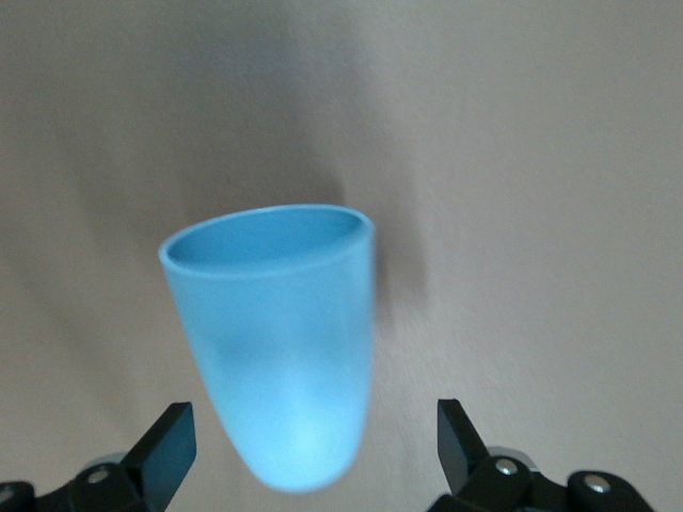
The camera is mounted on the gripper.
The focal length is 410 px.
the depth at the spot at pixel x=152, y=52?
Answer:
0.178 m
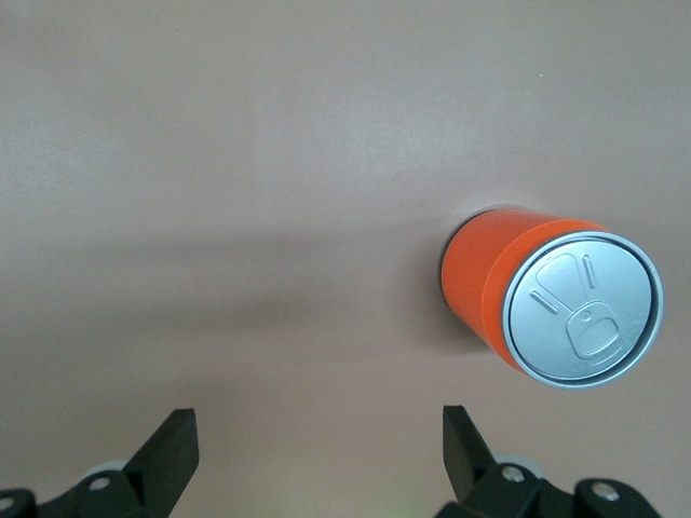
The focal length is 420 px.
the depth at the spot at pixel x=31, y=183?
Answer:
0.569 m
